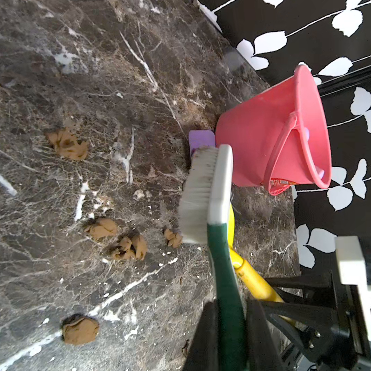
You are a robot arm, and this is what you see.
please estimate depth for the spot at pixel [113, 283]
(A) 198 mm (B) 139 mm (C) 398 mm (D) 281 mm
-> (D)
How far does the spot at pixel [62, 308] sit from the white brush @ [205, 192]?
(A) 192 mm (B) 95 mm (C) 47 mm
-> (A)
is the spot at pixel [5, 232] closer than 300 mm to the camera
(A) Yes (B) No
-> (A)
I want to know how far the spot at pixel [32, 122] is from the camera.
(A) 246 mm (B) 166 mm
-> (A)
Looking at this photo, what's the depth of the white brush @ [205, 192]?
(A) 295 mm (B) 137 mm
-> (B)
What depth does the camera see the spot at pixel [288, 80] at?
(A) 358 mm (B) 691 mm
-> (A)
Along the viewing direction, how far away is the spot at pixel [62, 308]?
(A) 86 mm (B) 245 mm (C) 173 mm (D) 122 mm
-> (B)
Farther one, the spot at pixel [265, 234] or the spot at pixel [182, 27]?
(A) the spot at pixel [265, 234] (B) the spot at pixel [182, 27]
-> (A)
